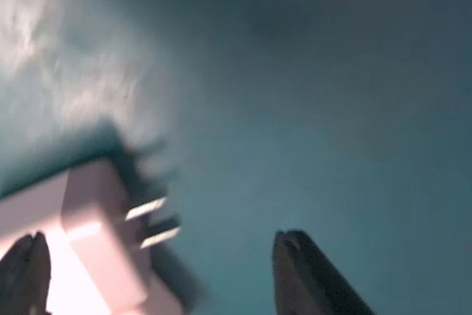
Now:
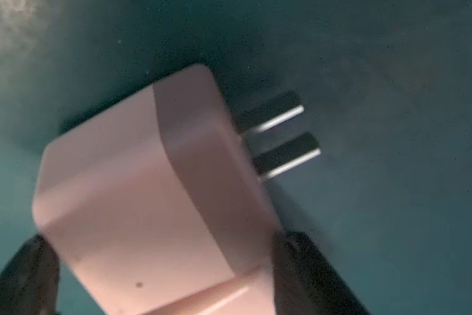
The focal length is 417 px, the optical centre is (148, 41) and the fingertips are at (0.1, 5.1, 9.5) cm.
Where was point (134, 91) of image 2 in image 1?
[57, 172]
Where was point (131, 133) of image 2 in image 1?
[48, 207]
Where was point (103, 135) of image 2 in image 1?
[31, 206]
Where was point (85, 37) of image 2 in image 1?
[28, 134]
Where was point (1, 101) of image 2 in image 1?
out of view
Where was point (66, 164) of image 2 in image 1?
[1, 225]
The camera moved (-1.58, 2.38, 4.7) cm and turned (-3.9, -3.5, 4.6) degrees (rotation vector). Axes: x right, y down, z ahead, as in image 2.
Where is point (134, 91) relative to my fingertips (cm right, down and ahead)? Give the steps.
Same point in image 1: (57, 172)
Lens distortion: small, but non-square pixels can throw off triangulation
Depth by eye ≈ 10.7 cm
Right of the camera = (x - centre x) · depth / focal length = (134 - 148) · 10.7 / 417 = -0.4 cm
Down from the camera = (y - centre y) · depth / focal length = (91 - 41) · 10.7 / 417 = 1.3 cm
From the fingertips = (right, down, depth) - fingertips = (-0.4, 1.3, 10.7) - (0.1, 5.1, 9.5) = (-0.5, -3.8, 1.2) cm
Between the fingers? no
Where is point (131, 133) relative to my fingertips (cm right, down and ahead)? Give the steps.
Same point in image 1: (48, 207)
Lens distortion: small, but non-square pixels can throw off triangulation
Depth by eye ≈ 9.2 cm
Right of the camera = (x - centre x) · depth / focal length = (131 - 148) · 9.2 / 417 = -0.4 cm
Down from the camera = (y - centre y) · depth / focal length = (133 - 41) · 9.2 / 417 = 2.0 cm
From the fingertips = (right, down, depth) - fingertips = (-0.4, 2.0, 9.2) - (0.1, 5.1, 9.5) = (-0.5, -3.1, -0.3) cm
Between the fingers? no
